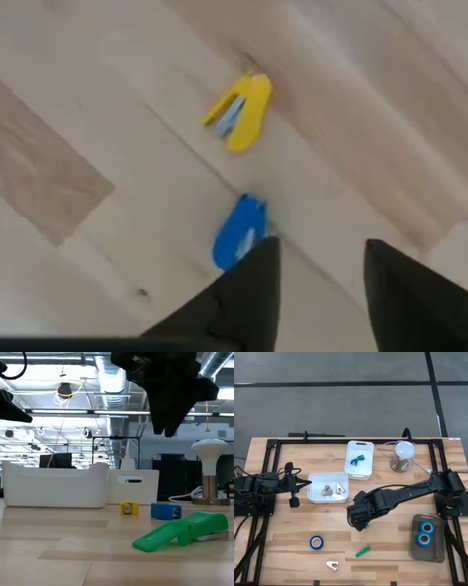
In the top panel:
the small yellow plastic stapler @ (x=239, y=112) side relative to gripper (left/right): left
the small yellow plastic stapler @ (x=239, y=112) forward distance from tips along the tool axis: 107 millimeters
